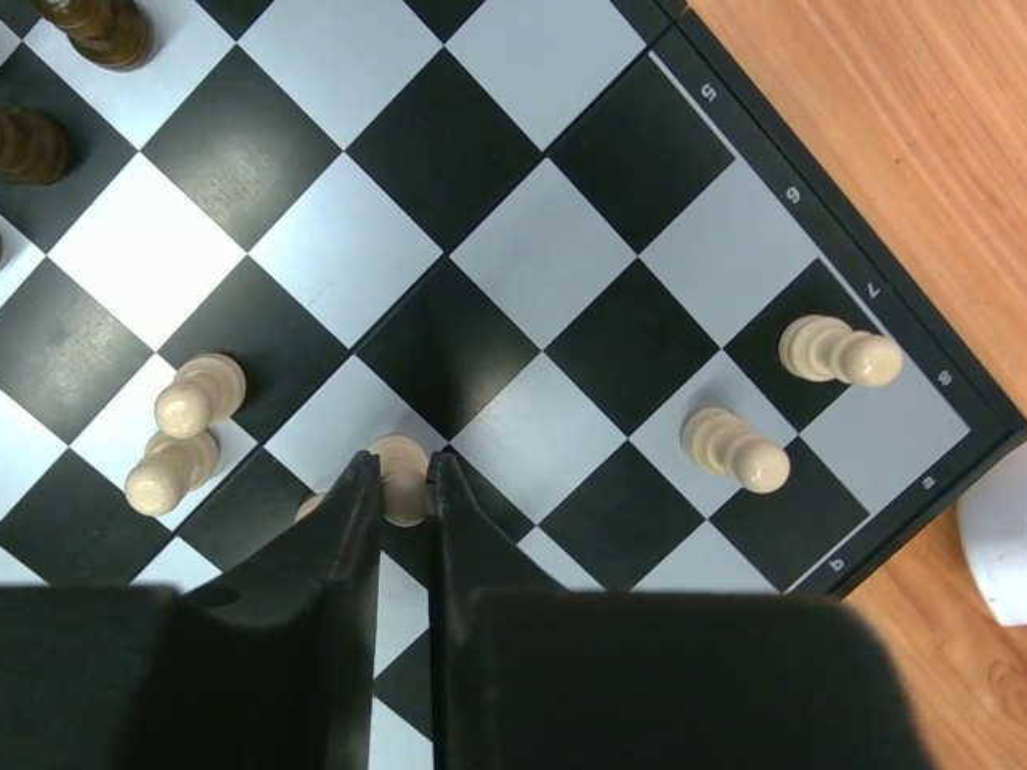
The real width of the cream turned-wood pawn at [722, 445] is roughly 12 mm.
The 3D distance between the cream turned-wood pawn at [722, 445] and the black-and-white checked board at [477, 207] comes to 78 mm.
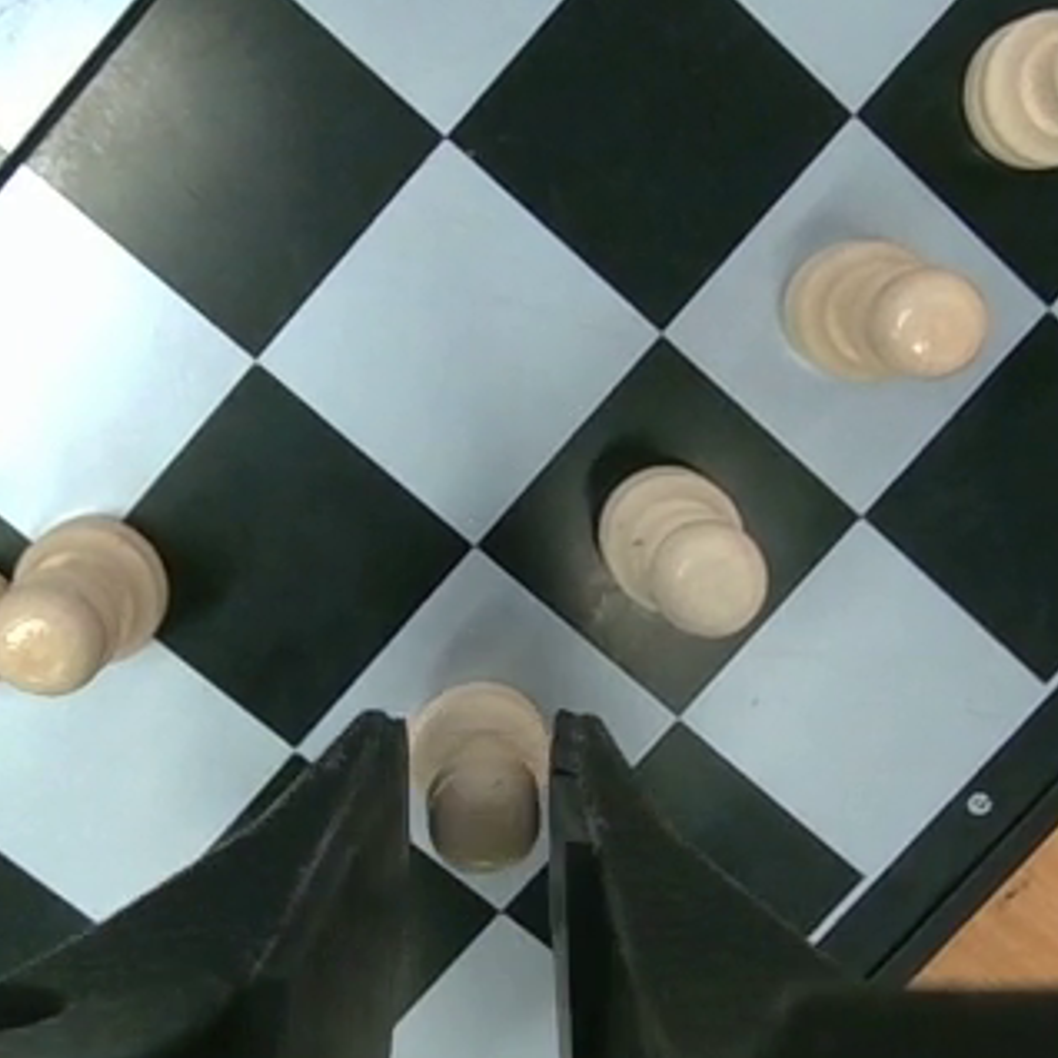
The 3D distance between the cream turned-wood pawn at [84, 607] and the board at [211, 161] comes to 50 mm.
